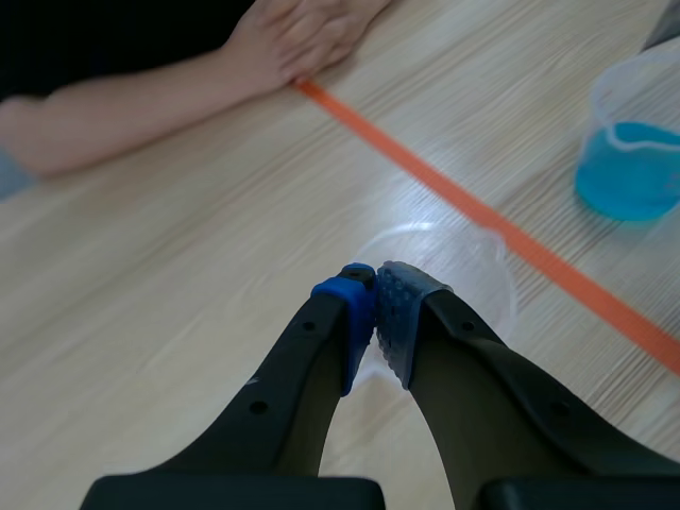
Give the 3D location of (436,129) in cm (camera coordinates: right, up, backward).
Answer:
(9.1, 13.2, -41.0)

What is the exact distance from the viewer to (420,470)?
10.13 inches

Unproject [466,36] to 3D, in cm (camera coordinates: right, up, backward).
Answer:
(14.2, 26.1, -47.7)

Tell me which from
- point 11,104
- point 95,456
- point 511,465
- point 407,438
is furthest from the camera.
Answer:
point 11,104

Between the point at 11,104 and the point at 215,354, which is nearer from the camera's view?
the point at 215,354

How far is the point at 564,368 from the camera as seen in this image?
27.2 centimetres

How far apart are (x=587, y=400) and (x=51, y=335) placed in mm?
429

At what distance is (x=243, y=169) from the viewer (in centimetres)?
43.4

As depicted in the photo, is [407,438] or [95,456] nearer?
[407,438]

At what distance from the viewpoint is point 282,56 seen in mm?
456

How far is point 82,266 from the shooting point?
0.408m

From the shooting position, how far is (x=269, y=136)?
0.454 m

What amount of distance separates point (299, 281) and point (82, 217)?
0.885 feet

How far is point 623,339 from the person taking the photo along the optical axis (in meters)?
0.274

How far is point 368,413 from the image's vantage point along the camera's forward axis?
0.281 meters

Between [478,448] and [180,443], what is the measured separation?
0.937ft

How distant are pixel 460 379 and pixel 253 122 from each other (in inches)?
17.92

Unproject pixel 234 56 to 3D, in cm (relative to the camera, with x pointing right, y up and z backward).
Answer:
(-12.1, 22.8, -45.9)

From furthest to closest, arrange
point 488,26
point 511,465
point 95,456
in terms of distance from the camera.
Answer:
point 488,26, point 95,456, point 511,465

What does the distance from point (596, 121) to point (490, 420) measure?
11.56 inches

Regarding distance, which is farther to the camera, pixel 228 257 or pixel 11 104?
pixel 11 104

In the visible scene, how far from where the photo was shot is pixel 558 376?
270mm

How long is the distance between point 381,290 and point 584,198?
0.297 m
